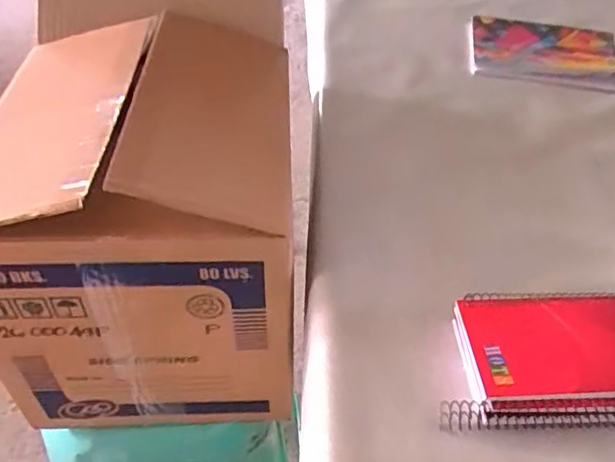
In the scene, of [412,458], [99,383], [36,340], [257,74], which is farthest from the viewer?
[257,74]

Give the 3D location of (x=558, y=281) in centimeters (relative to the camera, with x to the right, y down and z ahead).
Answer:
(20.8, 4.1, 46.9)

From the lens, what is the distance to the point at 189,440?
0.643 meters

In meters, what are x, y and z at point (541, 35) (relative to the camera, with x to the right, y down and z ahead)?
(0.310, -0.258, 0.746)

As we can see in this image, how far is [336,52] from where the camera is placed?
0.730 m

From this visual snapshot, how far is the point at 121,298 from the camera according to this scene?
0.476 metres

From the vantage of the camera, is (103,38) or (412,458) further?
(103,38)

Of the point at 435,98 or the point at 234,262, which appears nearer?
the point at 234,262

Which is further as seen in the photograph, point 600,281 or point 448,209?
point 448,209

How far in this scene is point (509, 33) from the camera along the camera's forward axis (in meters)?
0.748

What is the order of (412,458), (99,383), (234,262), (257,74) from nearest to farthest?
(412,458), (234,262), (99,383), (257,74)

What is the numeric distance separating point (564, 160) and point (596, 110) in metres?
0.106

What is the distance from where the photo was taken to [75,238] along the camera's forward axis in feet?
1.409

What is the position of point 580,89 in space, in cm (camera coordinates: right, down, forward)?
(32.1, -16.6, 66.2)

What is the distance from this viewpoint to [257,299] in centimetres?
49.0

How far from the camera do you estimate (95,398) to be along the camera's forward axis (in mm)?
577

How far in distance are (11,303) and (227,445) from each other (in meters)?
0.291

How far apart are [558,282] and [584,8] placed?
22.46 inches

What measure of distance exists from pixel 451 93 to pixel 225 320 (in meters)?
0.368

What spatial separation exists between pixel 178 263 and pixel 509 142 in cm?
36.1

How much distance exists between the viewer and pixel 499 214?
525mm

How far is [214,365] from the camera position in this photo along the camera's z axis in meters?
0.552

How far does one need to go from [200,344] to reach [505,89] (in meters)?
0.445
